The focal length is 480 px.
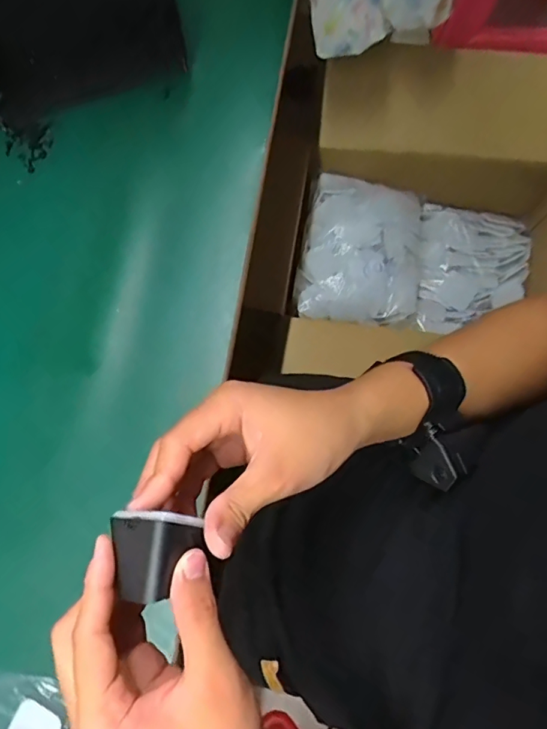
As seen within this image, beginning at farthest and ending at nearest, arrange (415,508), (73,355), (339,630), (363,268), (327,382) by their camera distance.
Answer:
(363,268), (327,382), (73,355), (339,630), (415,508)

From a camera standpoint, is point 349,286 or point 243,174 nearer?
point 243,174

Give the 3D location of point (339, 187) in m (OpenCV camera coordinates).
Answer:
(0.132, -0.357, 0.966)

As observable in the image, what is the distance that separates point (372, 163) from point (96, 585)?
1.113 meters

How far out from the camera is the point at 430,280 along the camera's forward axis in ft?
3.274

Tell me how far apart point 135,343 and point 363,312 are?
20.53 inches

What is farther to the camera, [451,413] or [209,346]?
[209,346]

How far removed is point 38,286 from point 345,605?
428 mm

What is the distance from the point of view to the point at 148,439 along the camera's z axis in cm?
48.0

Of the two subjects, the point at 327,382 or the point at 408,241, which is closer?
the point at 327,382

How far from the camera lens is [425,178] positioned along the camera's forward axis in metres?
1.115

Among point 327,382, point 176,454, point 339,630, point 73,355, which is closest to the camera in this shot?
point 176,454

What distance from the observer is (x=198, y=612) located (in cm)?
23.0

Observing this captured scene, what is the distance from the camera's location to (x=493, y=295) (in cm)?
99.9

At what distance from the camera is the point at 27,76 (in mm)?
556

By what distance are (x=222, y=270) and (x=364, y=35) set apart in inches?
19.45

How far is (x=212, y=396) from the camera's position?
27.7cm

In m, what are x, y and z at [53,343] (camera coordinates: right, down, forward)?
(-0.230, -0.022, 0.500)

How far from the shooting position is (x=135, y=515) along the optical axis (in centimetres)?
24.8

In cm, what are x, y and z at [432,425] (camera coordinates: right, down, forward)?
(11.2, 4.3, 33.8)

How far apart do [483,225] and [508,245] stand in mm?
71

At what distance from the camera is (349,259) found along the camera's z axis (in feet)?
2.993

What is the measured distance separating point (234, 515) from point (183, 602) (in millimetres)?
48
